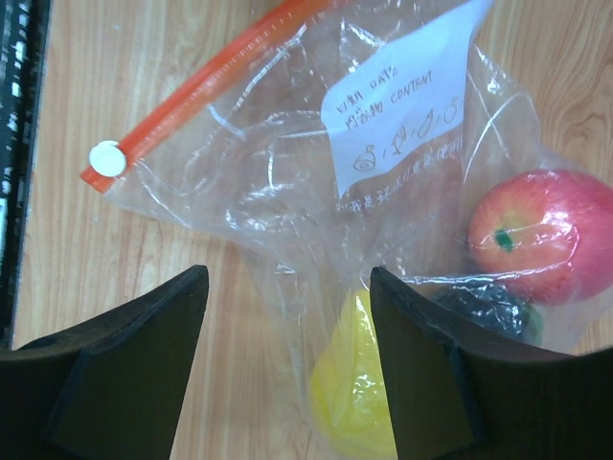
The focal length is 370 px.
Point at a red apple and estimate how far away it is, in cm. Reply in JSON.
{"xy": [541, 227], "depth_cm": 19.0}
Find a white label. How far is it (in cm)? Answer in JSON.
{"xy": [400, 101], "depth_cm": 15.7}
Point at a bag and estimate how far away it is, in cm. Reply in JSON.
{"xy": [351, 139], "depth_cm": 15.7}
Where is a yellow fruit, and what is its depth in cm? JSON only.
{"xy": [350, 409], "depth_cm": 18.1}
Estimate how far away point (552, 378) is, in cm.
4.4
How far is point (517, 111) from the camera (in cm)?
25.9
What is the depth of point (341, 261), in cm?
24.6
